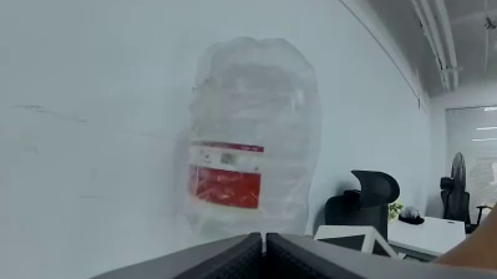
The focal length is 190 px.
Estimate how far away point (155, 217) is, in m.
0.380
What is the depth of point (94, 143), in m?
0.317
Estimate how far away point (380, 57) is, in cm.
121.4
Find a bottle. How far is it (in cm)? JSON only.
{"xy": [249, 155], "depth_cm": 26.8}
